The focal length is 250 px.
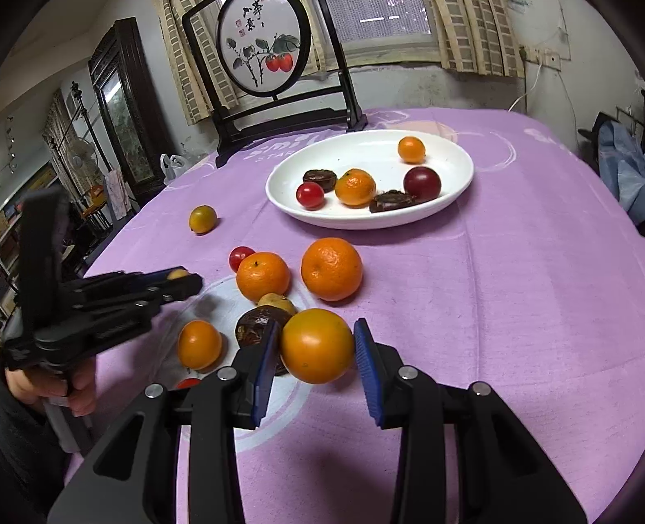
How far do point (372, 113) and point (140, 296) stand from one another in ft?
1.98

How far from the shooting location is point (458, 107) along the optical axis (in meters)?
0.80

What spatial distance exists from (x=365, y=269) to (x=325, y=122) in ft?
1.36

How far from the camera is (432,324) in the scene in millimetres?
153

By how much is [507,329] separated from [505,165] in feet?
0.81

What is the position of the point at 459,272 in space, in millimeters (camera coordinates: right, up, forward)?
(106, -8, 175)

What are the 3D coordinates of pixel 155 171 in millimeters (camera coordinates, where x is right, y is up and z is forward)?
(-1092, 595, 1303)

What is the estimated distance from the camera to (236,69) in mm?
459

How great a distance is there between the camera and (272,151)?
48.7 centimetres

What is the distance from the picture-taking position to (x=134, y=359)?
186 millimetres

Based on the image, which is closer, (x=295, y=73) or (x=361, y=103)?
(x=295, y=73)

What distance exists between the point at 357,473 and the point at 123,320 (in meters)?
0.15

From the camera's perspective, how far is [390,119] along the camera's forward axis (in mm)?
462

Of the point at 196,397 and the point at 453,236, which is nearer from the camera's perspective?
the point at 196,397

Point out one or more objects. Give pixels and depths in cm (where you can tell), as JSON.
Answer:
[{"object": "orange fruit", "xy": [316, 344], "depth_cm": 10.6}, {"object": "red fruit", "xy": [186, 383]}]

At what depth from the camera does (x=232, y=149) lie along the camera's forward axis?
1.922 feet

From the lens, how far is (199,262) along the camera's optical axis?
273mm

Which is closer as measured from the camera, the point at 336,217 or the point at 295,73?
the point at 336,217
